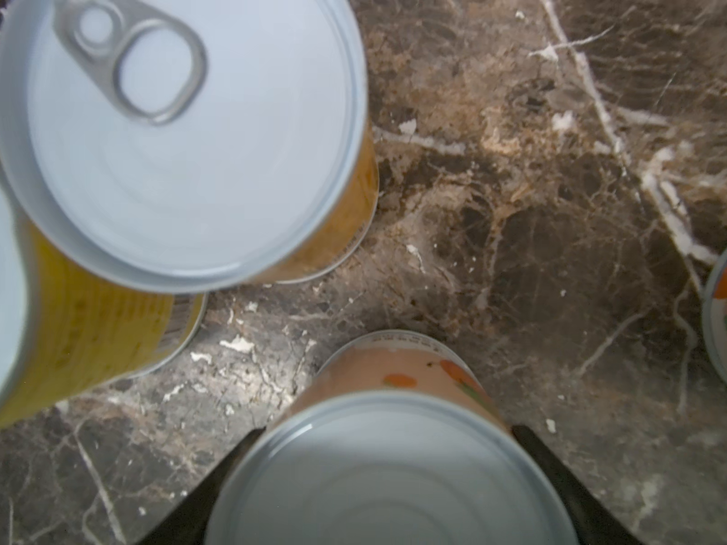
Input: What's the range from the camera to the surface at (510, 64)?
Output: About 11.6 centimeters
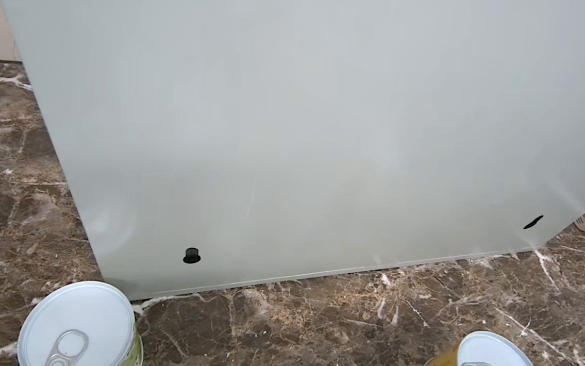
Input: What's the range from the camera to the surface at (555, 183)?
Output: About 35.3 centimeters
